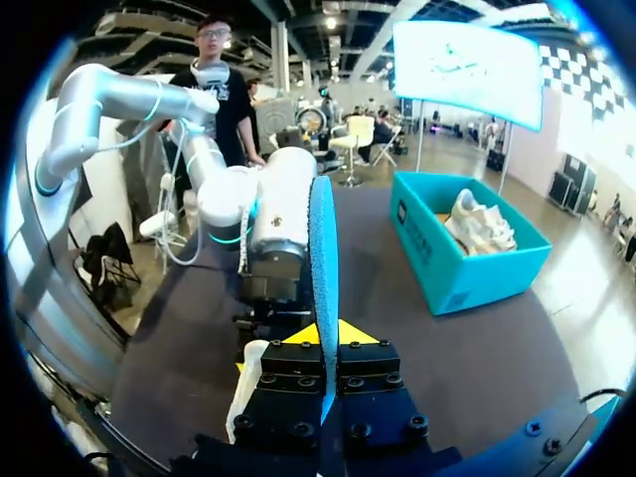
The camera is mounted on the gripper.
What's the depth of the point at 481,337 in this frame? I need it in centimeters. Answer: 28.7 cm
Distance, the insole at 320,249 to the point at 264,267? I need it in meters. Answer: 0.198 m
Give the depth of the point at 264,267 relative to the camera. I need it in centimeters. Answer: 26.3 cm
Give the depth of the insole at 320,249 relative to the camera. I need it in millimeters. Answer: 85 mm
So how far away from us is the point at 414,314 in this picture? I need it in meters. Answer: 0.351 m
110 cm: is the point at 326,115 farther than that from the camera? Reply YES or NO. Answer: YES
